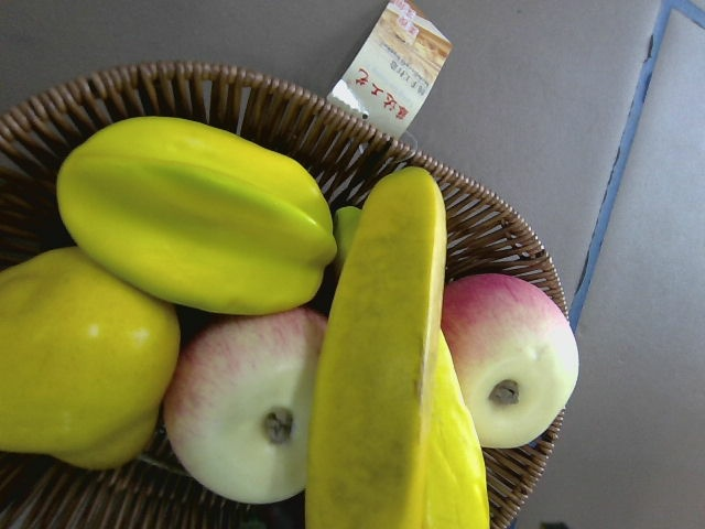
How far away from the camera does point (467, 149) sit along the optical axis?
0.953 ft

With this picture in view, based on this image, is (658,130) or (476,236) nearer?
(476,236)

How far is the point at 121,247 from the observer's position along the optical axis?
169 millimetres

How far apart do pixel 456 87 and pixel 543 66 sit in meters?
0.062

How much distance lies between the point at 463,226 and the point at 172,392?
159 millimetres

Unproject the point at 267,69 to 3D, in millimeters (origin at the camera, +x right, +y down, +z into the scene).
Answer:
(-41, -92, 242)

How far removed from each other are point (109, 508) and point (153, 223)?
141 mm

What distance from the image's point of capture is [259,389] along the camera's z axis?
18.2 centimetres

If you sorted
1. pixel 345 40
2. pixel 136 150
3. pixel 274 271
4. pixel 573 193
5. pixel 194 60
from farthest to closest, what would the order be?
pixel 573 193 → pixel 345 40 → pixel 194 60 → pixel 274 271 → pixel 136 150

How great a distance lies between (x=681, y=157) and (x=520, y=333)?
23.5 cm

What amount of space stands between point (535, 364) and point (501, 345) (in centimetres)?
1.8

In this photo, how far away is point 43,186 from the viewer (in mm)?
192

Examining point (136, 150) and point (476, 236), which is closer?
point (136, 150)

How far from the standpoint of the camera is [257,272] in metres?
0.190

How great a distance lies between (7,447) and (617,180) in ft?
1.160

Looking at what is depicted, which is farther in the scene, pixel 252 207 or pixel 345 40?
pixel 345 40

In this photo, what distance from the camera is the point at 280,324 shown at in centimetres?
19.7

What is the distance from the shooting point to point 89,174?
0.540 feet

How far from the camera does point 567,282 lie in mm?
333

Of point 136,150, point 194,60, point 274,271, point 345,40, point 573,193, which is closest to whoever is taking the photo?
point 136,150

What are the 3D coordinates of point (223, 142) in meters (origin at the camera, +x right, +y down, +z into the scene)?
(-0.049, -0.045, 0.193)

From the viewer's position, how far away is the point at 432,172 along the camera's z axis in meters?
0.233

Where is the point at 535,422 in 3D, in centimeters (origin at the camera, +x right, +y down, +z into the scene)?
(8.1, 7.1, 22.6)
